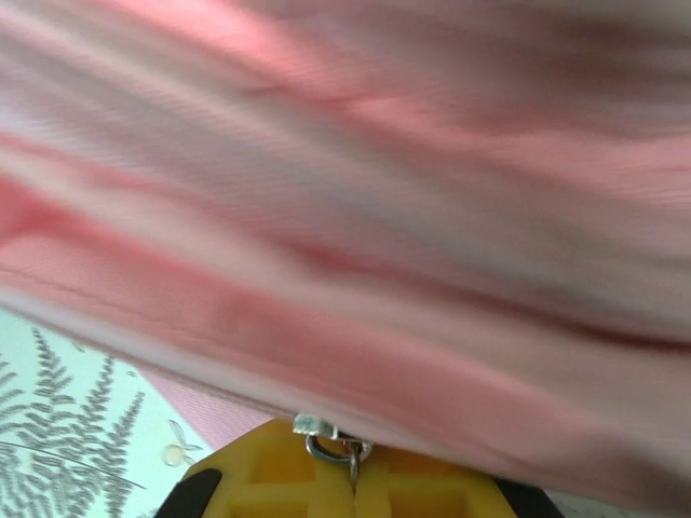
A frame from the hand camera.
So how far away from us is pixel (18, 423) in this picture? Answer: About 18.5 centimetres
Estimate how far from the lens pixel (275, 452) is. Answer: About 7.1 centimetres
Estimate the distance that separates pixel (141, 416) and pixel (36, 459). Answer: About 5.0 centimetres
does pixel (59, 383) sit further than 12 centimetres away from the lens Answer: Yes
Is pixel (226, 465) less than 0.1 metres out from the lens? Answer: Yes
